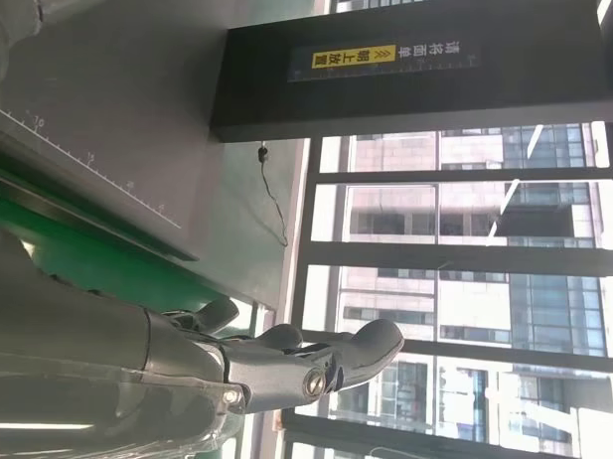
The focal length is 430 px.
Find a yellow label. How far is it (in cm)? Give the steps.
Location: (365, 56)
Opposite edges: (312, 60), (395, 52)
Apparent size = √((395 - 312)² + (60 - 52)²) = 83 px
Physical size ≈ 9.1 cm
Depth = focal length × physical size / apparent size = 430 × 9.1 / 83 = 47.1 cm
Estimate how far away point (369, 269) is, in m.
3.454
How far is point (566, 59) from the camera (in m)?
0.389
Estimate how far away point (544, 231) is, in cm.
304.8
